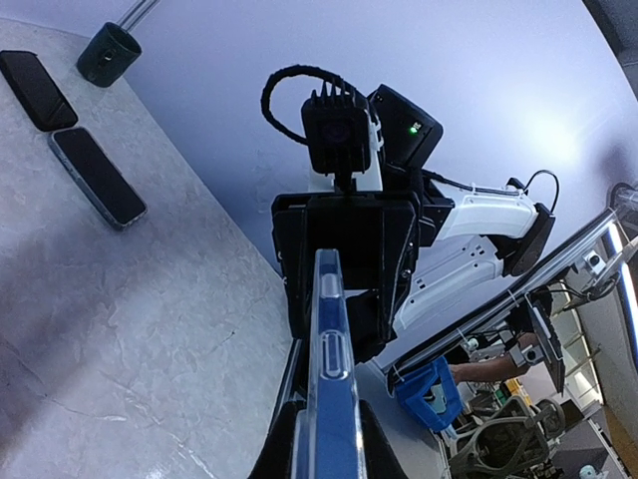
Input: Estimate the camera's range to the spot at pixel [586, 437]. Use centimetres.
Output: approximately 232.3 cm
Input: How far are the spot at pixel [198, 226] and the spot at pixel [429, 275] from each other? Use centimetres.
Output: approximately 37.0 cm
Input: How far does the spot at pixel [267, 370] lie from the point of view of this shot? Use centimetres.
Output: approximately 44.3 cm
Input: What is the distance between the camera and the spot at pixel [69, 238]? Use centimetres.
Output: approximately 28.4 cm
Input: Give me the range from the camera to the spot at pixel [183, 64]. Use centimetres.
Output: approximately 64.3 cm
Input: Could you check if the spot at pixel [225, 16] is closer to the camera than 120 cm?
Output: yes
